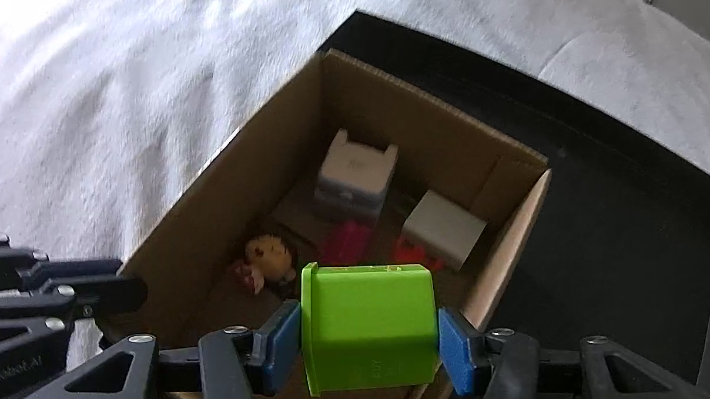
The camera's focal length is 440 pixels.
To push the open cardboard box at pixel x=193, y=218 off the farther of the photo's left and right edges, which side of it do I poke, left or right? left
Which of the green block at pixel x=369, y=329 or the white cube at pixel x=446, y=231 could the wrist camera touch with a longer straight move? the white cube
